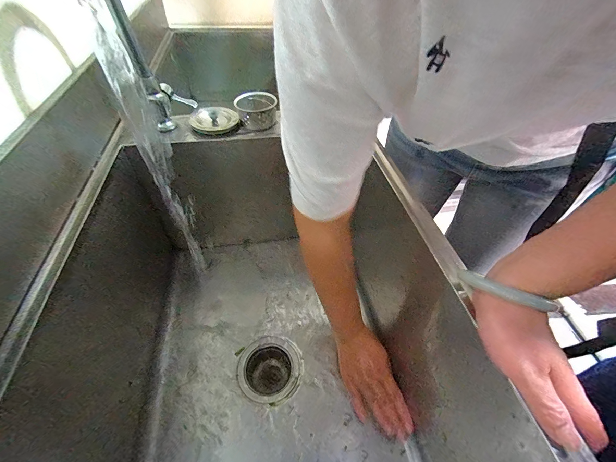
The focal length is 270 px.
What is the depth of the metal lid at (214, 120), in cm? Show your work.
Endpoints: (188, 120), (240, 120)
Real span ≈ 9.2 cm
Apparent span = 240 − 188 = 52 px
Distance = focal length × real span ÷ apparent span = 270 × 9.2 ÷ 52 = 47.8 cm
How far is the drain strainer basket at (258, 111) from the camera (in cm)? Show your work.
Endpoints: (233, 104), (277, 104)
Real span ≈ 7.9 cm
Apparent span = 277 − 233 = 44 px
Distance = focal length × real span ÷ apparent span = 270 × 7.9 ÷ 44 = 48.5 cm
